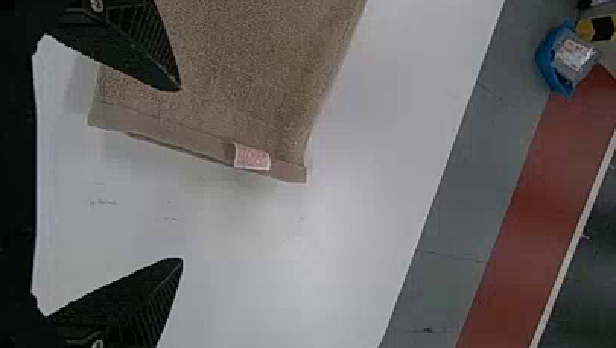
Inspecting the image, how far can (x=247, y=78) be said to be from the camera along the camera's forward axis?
0.837ft

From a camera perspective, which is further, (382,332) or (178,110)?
(382,332)

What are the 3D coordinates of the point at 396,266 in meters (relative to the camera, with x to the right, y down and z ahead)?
(0.099, 0.105, 0.370)

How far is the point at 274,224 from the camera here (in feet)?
0.973

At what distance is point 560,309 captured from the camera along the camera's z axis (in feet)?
7.750

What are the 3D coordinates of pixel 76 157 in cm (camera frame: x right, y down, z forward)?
(-15.7, -1.1, 22.4)

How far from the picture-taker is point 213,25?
23.8 centimetres

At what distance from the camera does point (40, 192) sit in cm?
22.0

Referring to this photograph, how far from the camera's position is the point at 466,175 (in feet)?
5.228

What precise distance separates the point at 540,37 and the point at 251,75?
193.8 centimetres

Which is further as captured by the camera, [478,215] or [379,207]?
[478,215]

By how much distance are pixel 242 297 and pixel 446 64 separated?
0.307 metres

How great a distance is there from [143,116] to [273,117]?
0.095m

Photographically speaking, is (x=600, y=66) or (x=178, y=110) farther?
(x=600, y=66)

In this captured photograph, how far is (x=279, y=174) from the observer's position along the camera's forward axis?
0.263 metres

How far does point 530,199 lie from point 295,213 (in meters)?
2.055

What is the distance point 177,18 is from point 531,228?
7.531 ft

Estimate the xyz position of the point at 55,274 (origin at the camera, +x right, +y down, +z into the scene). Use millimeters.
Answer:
(-178, 71, 232)

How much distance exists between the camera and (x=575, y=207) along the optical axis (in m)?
2.150

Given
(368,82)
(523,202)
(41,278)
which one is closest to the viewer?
(41,278)

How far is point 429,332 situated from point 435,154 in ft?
5.548

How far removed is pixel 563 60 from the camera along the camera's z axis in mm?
1604

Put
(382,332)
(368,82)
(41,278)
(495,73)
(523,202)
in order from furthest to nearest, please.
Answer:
1. (523,202)
2. (495,73)
3. (382,332)
4. (368,82)
5. (41,278)
